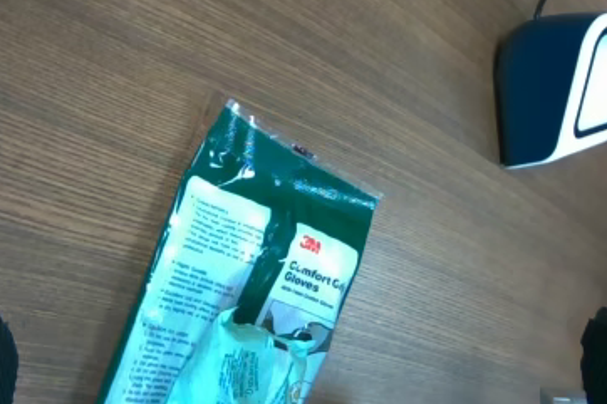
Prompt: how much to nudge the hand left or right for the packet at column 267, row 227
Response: Around 1.8 cm left.

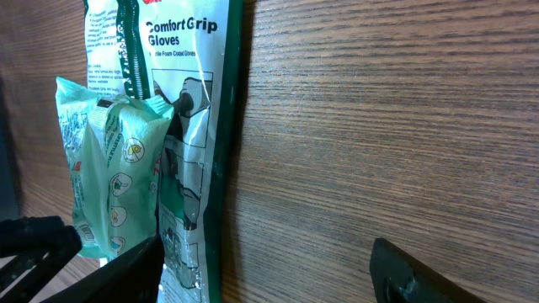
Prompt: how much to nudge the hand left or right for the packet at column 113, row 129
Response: Around 7.9 cm left.

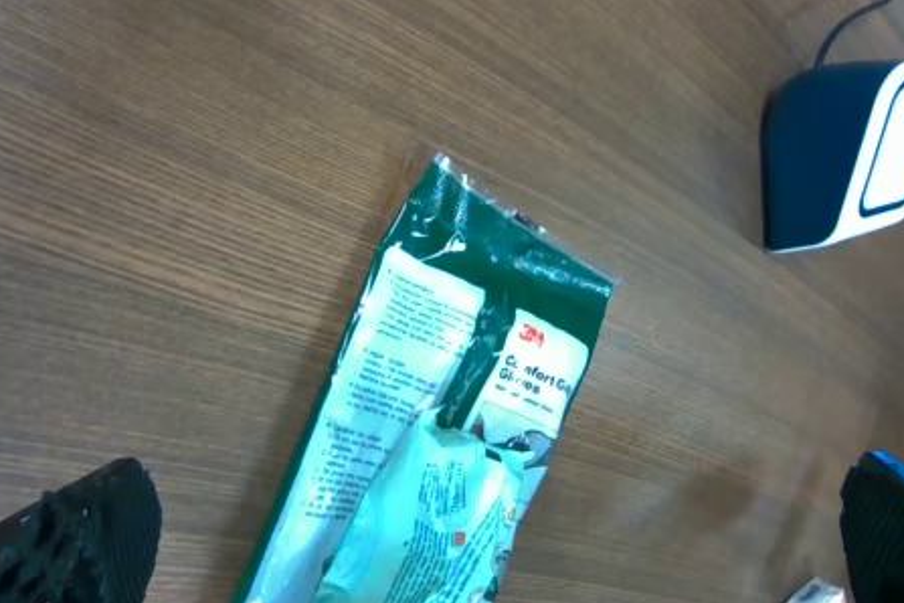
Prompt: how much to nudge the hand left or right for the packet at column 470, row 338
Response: Around 1.4 cm left.

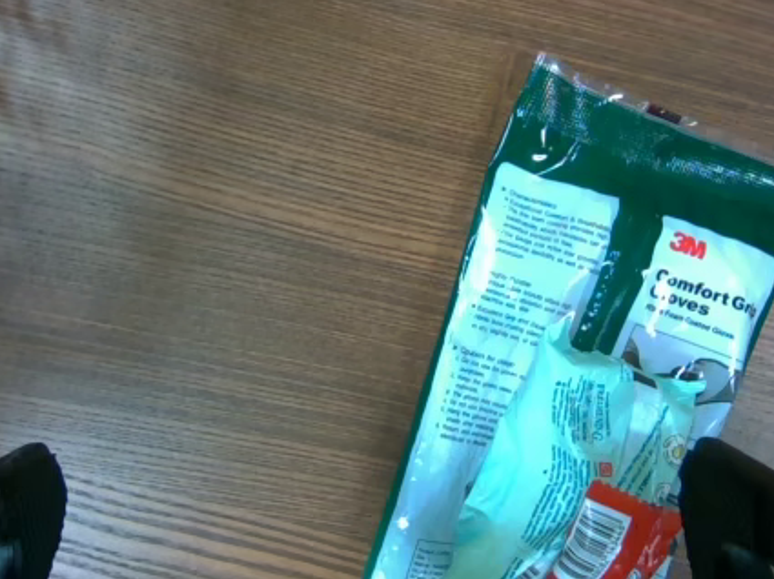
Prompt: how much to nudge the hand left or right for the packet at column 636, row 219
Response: Around 10.9 cm right.

